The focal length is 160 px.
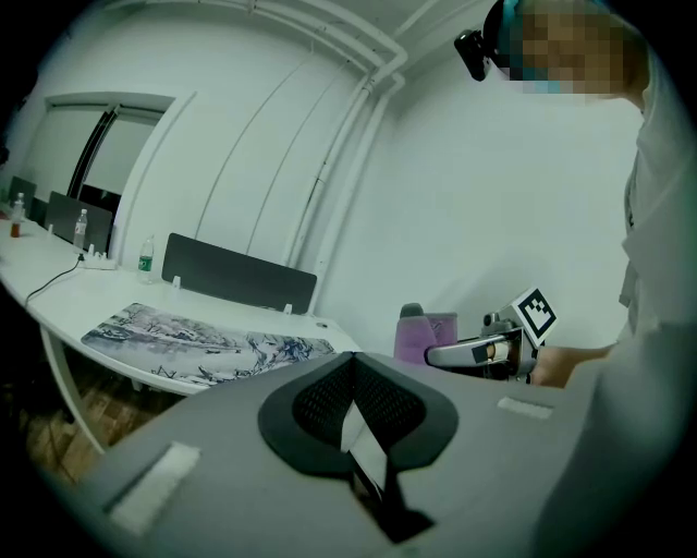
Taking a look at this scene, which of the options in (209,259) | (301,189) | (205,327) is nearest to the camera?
(205,327)

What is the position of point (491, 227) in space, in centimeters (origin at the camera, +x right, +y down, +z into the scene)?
(50.6, -17.3, 47.5)

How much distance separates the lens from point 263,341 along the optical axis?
20.53 inches

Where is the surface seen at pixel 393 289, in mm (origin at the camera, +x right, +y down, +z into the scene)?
(186, 64, 712)

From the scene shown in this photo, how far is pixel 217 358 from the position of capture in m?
0.342

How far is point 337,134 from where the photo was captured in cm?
92.6

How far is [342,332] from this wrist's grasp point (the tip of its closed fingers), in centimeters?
80.5

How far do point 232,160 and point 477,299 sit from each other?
4.363 feet

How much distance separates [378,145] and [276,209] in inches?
35.83

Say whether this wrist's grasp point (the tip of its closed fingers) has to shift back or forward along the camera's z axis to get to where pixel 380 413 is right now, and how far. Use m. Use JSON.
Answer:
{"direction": "back", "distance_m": 0.035}

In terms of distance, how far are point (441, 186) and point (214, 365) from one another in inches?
42.94

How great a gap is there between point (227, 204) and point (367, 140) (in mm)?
1050

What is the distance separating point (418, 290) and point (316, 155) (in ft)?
3.376

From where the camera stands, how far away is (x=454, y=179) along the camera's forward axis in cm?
63.6

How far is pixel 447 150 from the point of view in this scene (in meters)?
0.702

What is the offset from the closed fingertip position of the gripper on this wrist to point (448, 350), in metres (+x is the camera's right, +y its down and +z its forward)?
(0.112, 0.040, 0.066)

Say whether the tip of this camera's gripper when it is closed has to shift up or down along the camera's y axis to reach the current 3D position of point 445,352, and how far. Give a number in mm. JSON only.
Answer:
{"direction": "down", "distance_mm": 43}

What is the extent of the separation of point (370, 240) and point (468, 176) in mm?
589

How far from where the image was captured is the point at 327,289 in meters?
1.024

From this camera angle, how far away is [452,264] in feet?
1.830

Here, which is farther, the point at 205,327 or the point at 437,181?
the point at 437,181

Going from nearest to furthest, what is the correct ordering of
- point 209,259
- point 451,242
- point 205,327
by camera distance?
point 205,327, point 451,242, point 209,259

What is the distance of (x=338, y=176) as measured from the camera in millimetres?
1013

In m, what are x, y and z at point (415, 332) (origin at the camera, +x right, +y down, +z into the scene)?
(0.086, 0.078, 0.206)

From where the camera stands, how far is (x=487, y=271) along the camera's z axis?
1.516 feet

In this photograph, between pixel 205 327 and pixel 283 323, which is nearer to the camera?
pixel 205 327
